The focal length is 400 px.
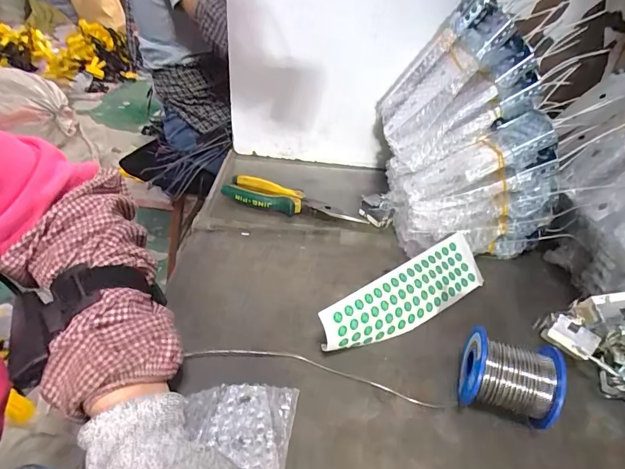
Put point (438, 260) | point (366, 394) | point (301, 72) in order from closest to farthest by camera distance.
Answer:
1. point (366, 394)
2. point (438, 260)
3. point (301, 72)

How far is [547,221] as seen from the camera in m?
0.463

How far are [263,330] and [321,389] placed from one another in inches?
3.04

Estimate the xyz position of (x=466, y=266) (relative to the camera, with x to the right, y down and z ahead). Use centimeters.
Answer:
(17.1, 3.6, 44.3)

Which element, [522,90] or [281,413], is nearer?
[281,413]

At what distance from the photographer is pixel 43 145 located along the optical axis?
1.068ft

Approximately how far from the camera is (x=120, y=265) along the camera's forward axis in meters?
0.315

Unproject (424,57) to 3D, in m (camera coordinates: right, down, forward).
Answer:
(0.139, -0.219, 0.494)

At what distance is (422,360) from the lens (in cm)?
36.6

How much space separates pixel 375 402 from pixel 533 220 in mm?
281

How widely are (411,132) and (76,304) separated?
1.289ft

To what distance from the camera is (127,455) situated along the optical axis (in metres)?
0.225

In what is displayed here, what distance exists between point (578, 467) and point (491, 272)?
8.38 inches

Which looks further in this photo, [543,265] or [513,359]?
[543,265]

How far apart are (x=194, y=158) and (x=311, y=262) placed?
1.122 feet

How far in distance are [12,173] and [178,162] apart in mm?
397

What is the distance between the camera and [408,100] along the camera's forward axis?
0.508 meters

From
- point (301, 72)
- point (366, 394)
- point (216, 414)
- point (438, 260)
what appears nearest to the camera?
point (216, 414)

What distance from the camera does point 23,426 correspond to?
1021 millimetres

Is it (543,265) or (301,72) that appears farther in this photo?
(301,72)

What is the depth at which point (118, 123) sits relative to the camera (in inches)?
97.42

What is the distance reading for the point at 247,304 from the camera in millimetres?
401

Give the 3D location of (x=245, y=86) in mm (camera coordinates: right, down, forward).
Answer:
(-100, -220, 595)
